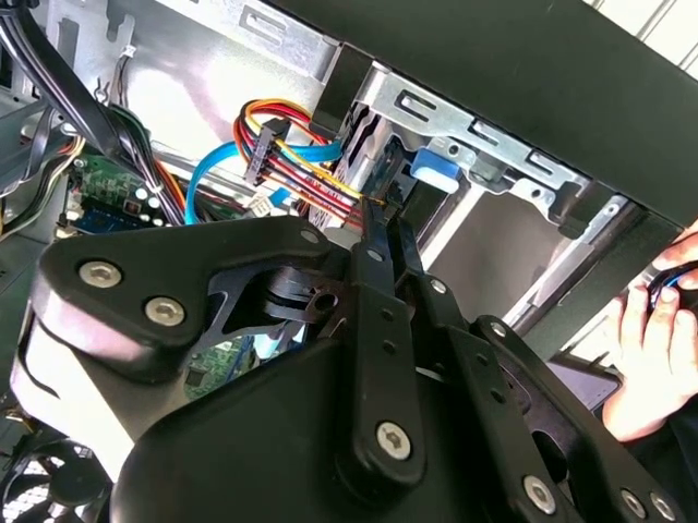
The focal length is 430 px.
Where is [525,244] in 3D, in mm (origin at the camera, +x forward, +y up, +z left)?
(209, 7, -86)

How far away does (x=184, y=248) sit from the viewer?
8.6cm

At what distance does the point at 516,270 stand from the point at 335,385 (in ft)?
0.510

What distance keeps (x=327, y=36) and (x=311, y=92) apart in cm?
17.7

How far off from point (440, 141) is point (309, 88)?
0.551 feet

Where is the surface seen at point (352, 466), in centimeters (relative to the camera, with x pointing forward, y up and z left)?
(6.1, -3.0, -0.1)

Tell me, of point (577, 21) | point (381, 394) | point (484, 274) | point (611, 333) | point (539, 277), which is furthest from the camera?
point (611, 333)

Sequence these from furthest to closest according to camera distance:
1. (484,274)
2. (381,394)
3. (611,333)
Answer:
(611,333) → (484,274) → (381,394)

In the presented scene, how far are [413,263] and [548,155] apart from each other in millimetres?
54

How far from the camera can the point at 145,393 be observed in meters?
0.069

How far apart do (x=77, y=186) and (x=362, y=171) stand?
0.233 meters

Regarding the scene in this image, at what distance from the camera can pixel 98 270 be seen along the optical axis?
0.238 ft

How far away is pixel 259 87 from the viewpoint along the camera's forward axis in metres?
0.280

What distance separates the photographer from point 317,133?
127mm

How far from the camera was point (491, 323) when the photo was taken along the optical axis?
118 mm

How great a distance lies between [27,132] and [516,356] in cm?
25.0

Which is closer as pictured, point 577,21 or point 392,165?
point 577,21

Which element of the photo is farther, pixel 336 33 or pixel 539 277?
pixel 539 277

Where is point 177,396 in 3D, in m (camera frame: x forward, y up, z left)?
(0.071, -0.023, 0.028)

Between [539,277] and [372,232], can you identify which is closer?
[372,232]

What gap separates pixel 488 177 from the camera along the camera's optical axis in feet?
0.499

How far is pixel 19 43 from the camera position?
0.480 feet

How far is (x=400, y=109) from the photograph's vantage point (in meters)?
0.125
